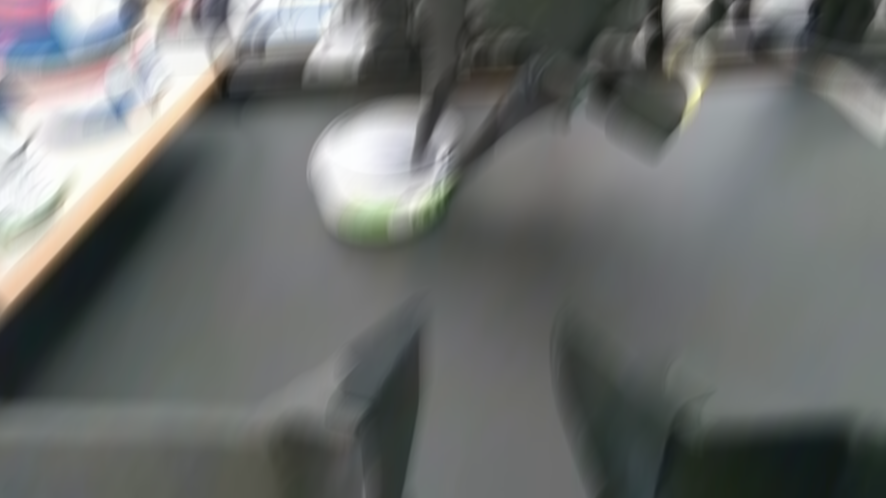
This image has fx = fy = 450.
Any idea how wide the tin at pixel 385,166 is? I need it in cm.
~8.0 cm
